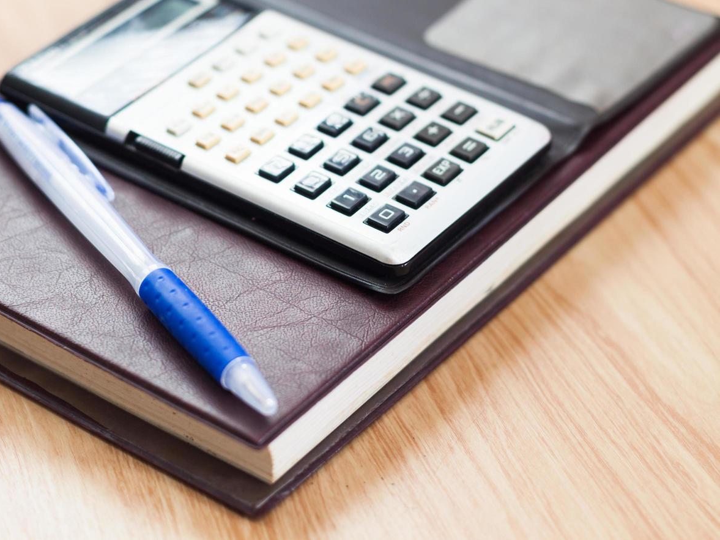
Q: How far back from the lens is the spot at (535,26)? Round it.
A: 0.50 metres
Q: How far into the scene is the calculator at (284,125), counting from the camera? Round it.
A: 0.44 metres
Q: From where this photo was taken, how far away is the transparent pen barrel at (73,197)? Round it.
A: 0.43 metres
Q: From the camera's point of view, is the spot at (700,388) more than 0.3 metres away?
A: yes
